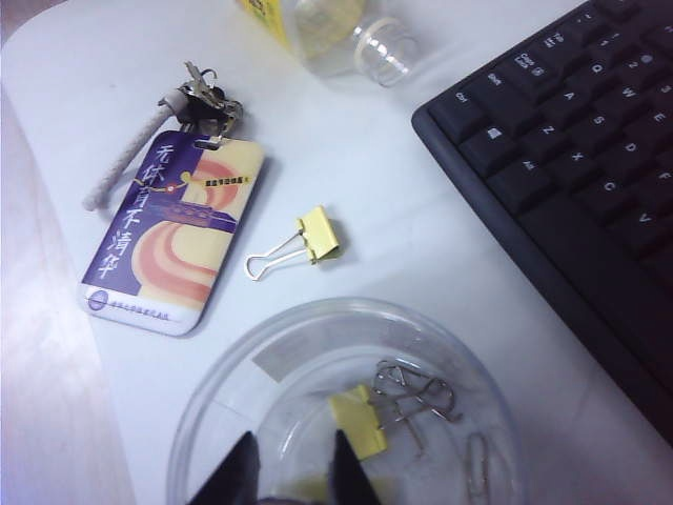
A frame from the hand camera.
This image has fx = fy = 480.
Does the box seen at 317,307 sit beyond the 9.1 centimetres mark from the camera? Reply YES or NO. YES
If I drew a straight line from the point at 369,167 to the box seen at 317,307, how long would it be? Roughly 8.3 centimetres
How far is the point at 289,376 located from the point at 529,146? Roughly 15.0 centimetres
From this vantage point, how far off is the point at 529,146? Roughly 22.1 centimetres
